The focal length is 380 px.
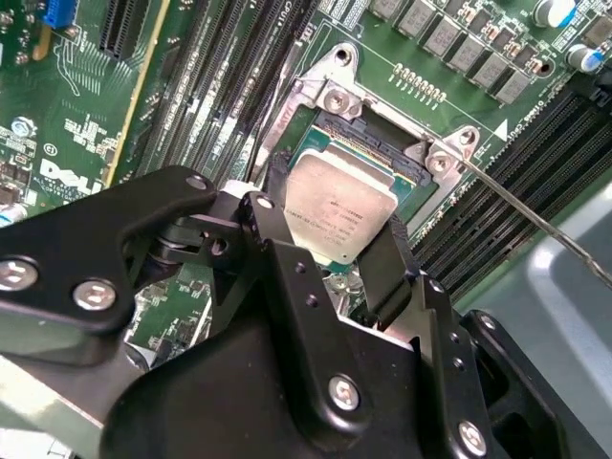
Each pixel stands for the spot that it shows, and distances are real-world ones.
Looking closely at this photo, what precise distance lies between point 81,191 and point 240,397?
139 mm

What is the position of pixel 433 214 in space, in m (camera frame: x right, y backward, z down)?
(0.055, -0.162, -0.006)

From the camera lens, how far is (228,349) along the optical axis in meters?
0.067

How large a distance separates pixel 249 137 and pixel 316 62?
3.7 centimetres

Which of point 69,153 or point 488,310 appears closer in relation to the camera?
point 69,153

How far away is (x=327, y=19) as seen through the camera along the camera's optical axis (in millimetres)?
122

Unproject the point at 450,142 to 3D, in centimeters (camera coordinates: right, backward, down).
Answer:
(5.5, -14.3, -3.3)

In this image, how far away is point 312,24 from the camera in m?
0.123

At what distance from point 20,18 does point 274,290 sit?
0.106m

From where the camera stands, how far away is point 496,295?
179mm

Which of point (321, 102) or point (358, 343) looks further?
point (321, 102)

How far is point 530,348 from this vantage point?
153mm

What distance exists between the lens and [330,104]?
0.131 m

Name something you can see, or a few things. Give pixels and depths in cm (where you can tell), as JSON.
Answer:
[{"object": "thin locking lever", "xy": [535, 215]}, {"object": "cpu", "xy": [335, 205], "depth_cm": 14.6}]

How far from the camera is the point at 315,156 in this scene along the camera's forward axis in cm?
13.5

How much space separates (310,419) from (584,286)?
14.3cm

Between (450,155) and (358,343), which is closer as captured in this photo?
(358,343)

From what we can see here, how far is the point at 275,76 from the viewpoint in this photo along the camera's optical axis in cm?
13.2
